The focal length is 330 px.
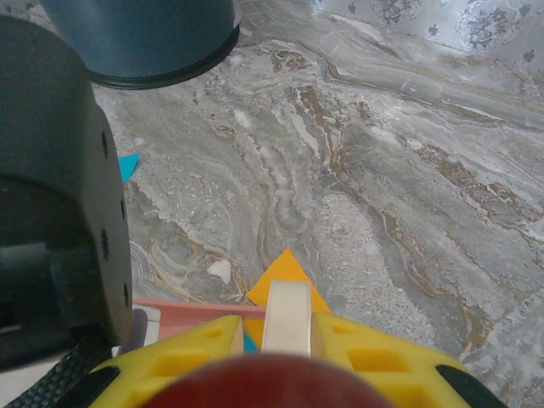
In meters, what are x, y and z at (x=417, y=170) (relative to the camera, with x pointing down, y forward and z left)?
(-0.033, 0.326, -0.143)

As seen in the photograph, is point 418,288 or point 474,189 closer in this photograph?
point 418,288

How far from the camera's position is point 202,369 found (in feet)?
0.21

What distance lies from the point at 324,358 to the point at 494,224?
0.955ft

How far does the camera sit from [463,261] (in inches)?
10.76

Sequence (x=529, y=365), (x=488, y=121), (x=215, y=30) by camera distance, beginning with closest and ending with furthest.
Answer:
(x=529, y=365)
(x=488, y=121)
(x=215, y=30)

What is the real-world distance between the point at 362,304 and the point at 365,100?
0.24 m

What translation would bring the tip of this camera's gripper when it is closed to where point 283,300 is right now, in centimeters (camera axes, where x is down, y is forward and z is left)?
(-0.7, 0.5, -0.2)

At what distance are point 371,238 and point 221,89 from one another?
251 millimetres

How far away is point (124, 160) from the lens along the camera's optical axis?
340 millimetres

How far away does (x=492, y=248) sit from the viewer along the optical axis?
0.915ft

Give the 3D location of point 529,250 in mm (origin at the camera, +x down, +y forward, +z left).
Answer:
(39, 277, -216)

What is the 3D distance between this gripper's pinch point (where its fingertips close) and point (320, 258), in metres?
0.19

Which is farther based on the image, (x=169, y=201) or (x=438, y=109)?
(x=438, y=109)

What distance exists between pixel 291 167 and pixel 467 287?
18.5 centimetres

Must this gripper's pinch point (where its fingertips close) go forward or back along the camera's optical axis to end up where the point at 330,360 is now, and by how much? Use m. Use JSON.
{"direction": "back", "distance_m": 0.028}

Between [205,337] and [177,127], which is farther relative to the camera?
[177,127]

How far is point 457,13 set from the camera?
1.330ft

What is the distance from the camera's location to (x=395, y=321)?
249mm

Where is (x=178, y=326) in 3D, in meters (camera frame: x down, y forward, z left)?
(0.090, 0.243, 0.070)

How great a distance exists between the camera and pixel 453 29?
42.0cm

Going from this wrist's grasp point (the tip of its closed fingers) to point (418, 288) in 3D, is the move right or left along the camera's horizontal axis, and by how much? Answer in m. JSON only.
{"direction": "right", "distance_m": 0.114}

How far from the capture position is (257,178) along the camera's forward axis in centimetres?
32.6

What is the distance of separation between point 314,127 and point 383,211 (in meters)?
0.12

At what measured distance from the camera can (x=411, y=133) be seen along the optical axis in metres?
0.35

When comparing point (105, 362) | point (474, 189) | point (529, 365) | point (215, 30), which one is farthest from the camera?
point (215, 30)

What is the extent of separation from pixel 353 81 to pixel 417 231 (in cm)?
21.0
